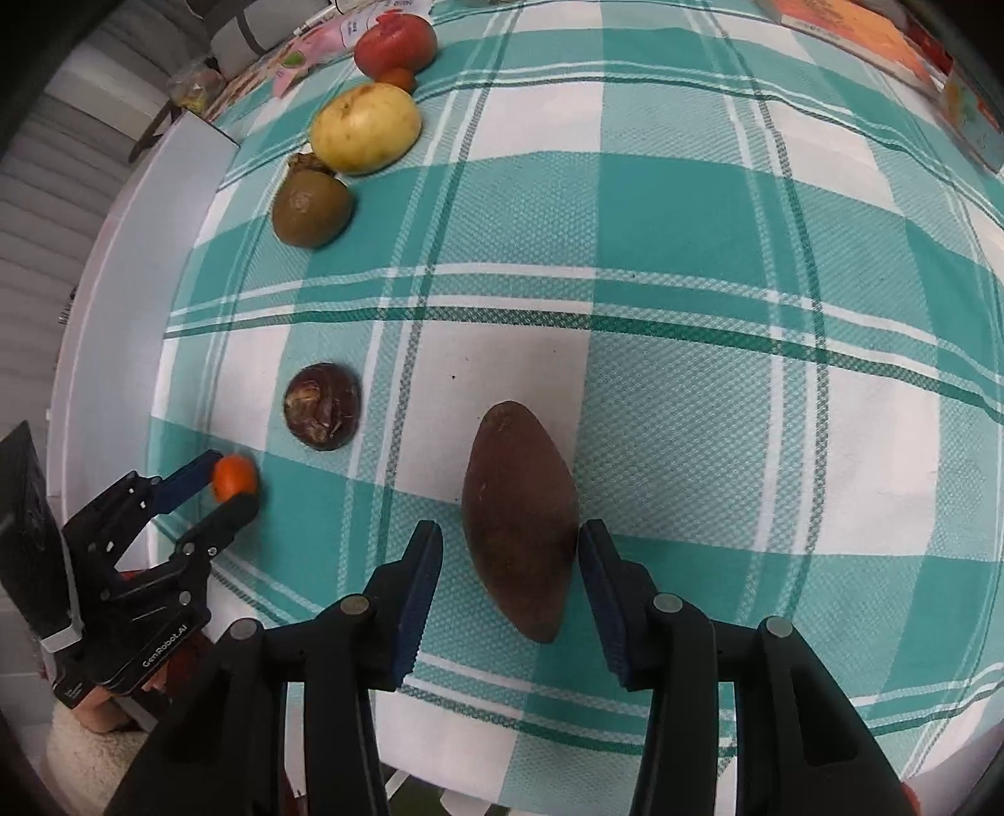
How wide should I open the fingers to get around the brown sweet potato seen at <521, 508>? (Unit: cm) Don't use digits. three centimetres
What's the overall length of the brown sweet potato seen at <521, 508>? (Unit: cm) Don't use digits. seven centimetres
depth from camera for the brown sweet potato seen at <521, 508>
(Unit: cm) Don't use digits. ten centimetres
